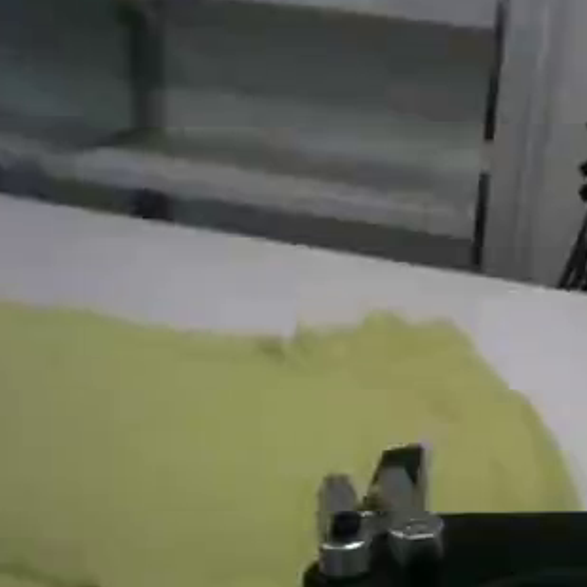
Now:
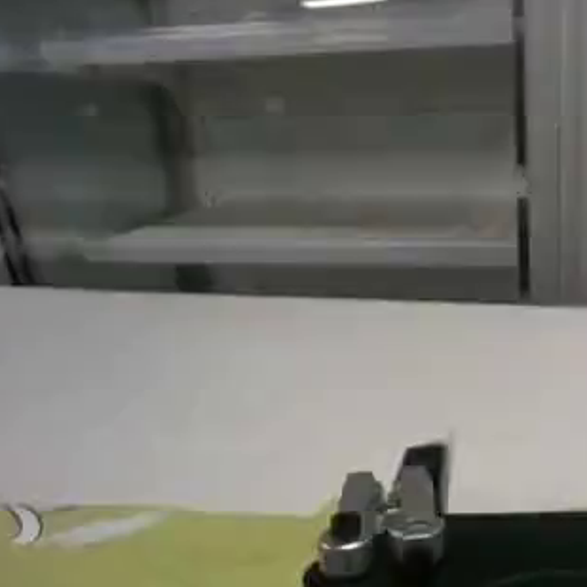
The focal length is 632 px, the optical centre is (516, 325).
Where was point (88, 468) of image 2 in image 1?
[80, 361]
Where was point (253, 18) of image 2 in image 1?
out of view
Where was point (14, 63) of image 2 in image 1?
out of view
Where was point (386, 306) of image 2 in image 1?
[348, 258]
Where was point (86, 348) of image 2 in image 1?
[67, 259]
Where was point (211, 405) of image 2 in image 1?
[188, 323]
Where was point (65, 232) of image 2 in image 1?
[27, 143]
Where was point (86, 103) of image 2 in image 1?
[61, 15]
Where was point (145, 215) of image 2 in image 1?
[109, 137]
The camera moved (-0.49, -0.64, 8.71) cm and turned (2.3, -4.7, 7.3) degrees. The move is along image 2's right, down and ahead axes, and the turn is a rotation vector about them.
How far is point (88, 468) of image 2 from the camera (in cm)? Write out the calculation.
Match in image 1: (80, 361)
Lens distortion: too large to triangulate
Depth by eye ≈ 38.5 cm
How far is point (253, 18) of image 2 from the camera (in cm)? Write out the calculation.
Match in image 1: out of view, so can't triangulate
Depth by eye ≈ 140.8 cm
